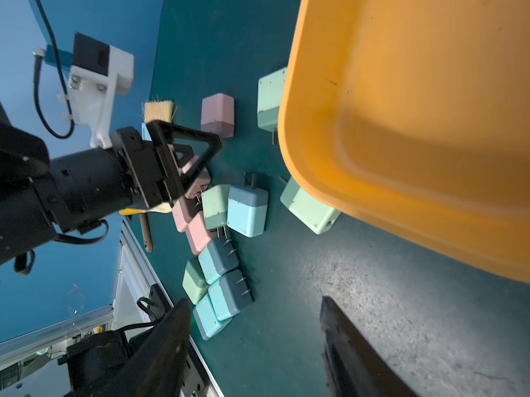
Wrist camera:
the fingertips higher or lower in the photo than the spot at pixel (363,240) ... lower
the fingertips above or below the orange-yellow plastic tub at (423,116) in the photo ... below
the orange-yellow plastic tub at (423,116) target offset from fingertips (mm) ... right: 111, then up: 62, then forward: 93
